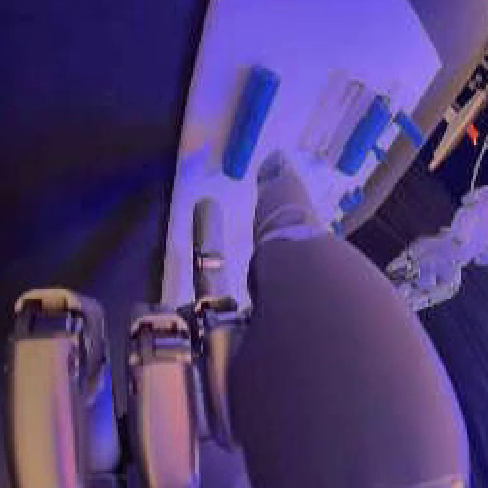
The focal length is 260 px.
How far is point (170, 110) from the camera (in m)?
0.101
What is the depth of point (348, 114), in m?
0.179
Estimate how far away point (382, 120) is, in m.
0.184
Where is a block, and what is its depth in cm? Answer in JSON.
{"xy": [249, 120], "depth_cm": 11.7}
